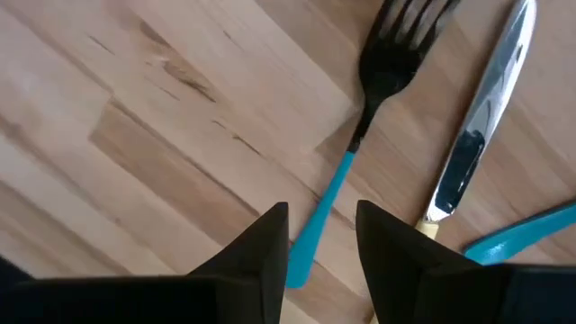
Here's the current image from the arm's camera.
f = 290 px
* **true distance point [60, 24] to point [134, 169]:** 0.09m
* **point [274, 98] or point [134, 169] farther away:** Point [134, 169]
* **point [376, 84] z distance from camera:** 0.13m
